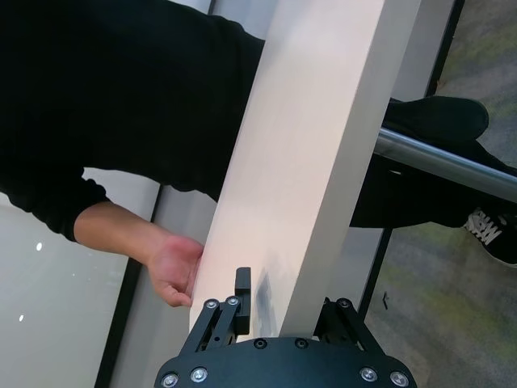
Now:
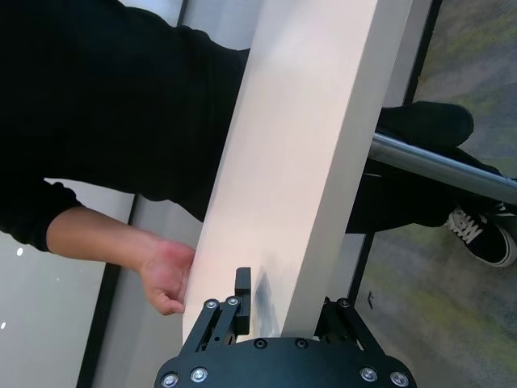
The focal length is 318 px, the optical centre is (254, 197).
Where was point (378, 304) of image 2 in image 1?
[393, 304]
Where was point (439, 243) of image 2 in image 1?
[457, 245]
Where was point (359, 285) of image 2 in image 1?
[374, 286]
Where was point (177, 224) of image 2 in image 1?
[198, 220]
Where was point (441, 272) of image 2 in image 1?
[458, 273]
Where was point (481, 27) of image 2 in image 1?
[502, 31]
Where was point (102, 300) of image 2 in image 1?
[124, 291]
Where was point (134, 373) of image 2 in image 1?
[153, 364]
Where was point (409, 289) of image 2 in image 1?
[426, 290]
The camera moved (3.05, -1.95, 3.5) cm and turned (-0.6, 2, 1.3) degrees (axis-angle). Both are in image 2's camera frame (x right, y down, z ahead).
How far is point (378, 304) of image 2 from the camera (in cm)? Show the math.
In image 1: (393, 304)
Lens distortion: small
Corrected for the turn = (393, 304) rotated by (0.6, -2, -1.3) degrees = (382, 296)
Shift in y = 296 - 304 = -8 px, too small to triangulate
Depth by eye ≈ 125.4 cm
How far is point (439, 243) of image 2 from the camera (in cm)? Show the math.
In image 1: (457, 245)
Lens distortion: small
Corrected for the turn = (457, 245) rotated by (0.6, -2, -1.3) degrees = (442, 236)
Shift in y = 236 - 243 = -7 px, too small to triangulate
Depth by eye ≈ 104.1 cm
